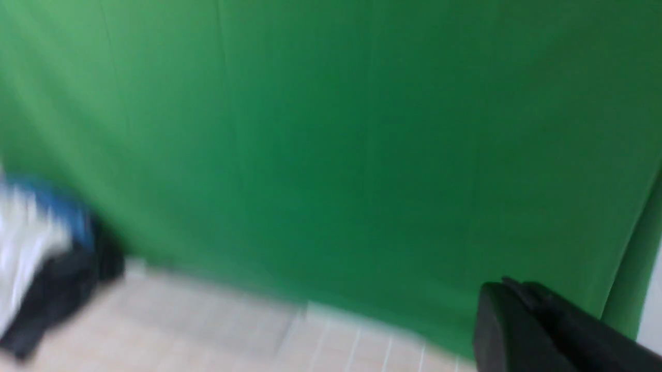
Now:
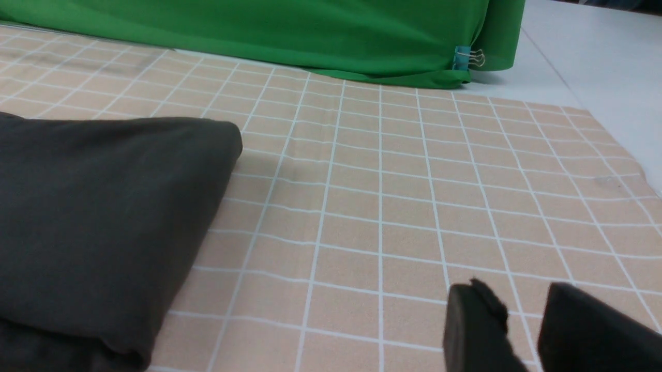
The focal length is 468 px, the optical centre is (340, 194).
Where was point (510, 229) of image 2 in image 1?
out of view
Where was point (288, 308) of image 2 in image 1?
out of view
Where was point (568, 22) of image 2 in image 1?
out of view
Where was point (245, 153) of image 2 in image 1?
out of view
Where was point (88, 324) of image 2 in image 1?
out of view
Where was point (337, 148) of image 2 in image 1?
out of view
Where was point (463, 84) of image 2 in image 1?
hidden
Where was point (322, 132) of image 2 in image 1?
out of view
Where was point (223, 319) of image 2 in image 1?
out of view
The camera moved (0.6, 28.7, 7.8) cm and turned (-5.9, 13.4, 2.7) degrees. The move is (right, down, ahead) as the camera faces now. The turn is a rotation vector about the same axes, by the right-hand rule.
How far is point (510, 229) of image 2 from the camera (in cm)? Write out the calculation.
In image 1: out of view, so can't triangulate
Depth ~ 39.8 cm
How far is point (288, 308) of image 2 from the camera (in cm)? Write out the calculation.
In image 1: out of view, so can't triangulate
Depth ~ 29.8 cm
